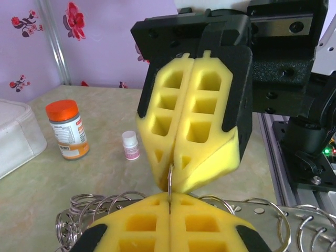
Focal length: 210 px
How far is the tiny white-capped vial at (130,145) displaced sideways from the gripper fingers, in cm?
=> Measured left/right from the fingertips, the tiny white-capped vial at (130,145) sits 7.5cm left.
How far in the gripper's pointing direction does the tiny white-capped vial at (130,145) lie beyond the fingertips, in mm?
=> In the gripper's forward direction, the gap from the tips to the tiny white-capped vial at (130,145) measures 246mm.
